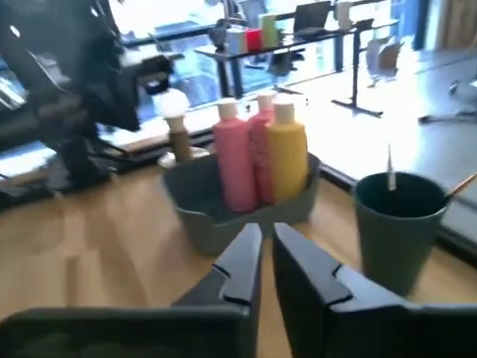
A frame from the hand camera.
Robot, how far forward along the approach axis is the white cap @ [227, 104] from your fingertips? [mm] 329 mm
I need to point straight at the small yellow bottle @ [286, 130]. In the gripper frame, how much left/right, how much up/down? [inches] right by 1.7 in, down by 1.0 in
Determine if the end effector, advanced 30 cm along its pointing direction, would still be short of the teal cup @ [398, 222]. no
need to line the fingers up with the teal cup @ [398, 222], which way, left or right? right
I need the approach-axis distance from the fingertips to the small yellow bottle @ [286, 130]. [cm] 28.6 cm
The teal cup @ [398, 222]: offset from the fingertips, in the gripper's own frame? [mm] right by 119 mm, down by 72 mm, forward by 142 mm
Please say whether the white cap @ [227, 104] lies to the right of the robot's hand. no
